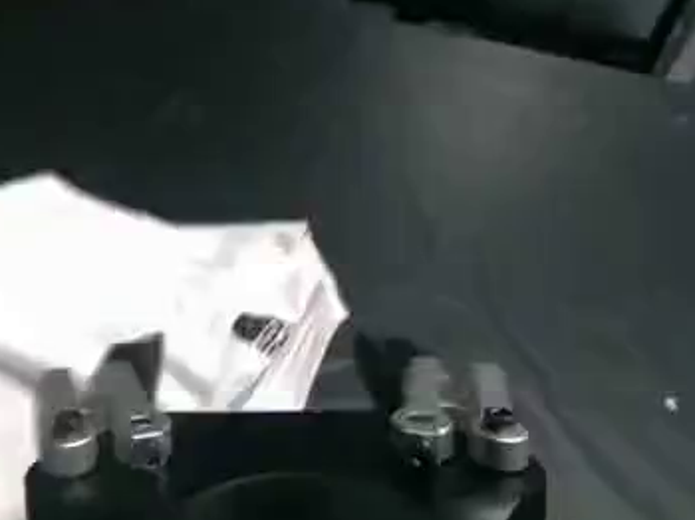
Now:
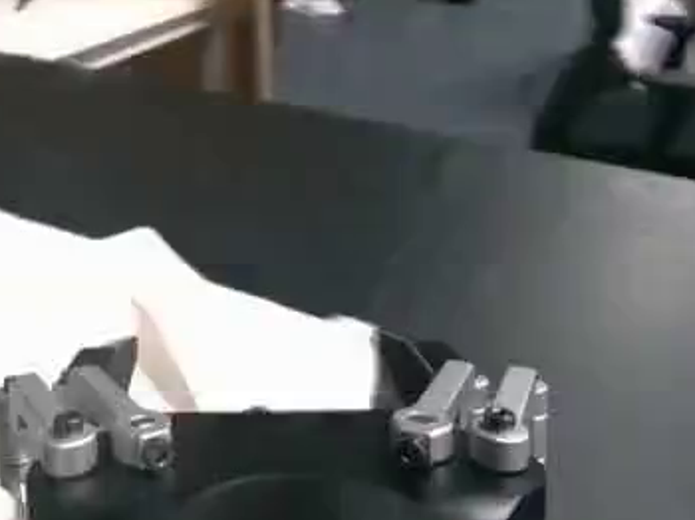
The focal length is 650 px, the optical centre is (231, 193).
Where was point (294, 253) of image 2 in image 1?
[11, 91]
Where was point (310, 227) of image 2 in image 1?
[32, 67]
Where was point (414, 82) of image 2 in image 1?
out of view
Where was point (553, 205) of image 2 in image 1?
[252, 41]
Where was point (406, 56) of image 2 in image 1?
out of view
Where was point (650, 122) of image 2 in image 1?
out of view
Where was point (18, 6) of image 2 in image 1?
out of view
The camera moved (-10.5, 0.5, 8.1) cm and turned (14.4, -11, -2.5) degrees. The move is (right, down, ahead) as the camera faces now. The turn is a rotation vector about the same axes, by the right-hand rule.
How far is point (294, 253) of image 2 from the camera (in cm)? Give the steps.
Same point in image 1: (11, 91)
Lens distortion: small
Without the rotation = (11, 91) rotated by (-14.4, 11, 2.5) degrees = (146, 250)
Shift in x = 146 - 294 = -148 px
Pixels from centre = 146 - 231 = -85 px
Depth = (focal length × move right - pixels from centre × move ahead) / shift = (650 × (-10.5) - (-85) × 8.1) / (-148) = (-6825 - (-688.5)) / (-148) = -6136.5 / (-148) = 41.5 cm
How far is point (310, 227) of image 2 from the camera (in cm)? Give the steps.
Same point in image 1: (32, 67)
Lens distortion: small
Without the rotation = (32, 67) rotated by (-14.4, 11, 2.5) degrees = (167, 229)
Shift in x = 167 - 310 = -143 px
Pixels from centre = 167 - 231 = -64 px
Depth = (focal length × move right - pixels from centre × move ahead) / shift = (650 × (-10.5) - (-64) × 8.1) / (-143) = (-6825 - (-518.4)) / (-143) = -6306.6 / (-143) = 44.1 cm
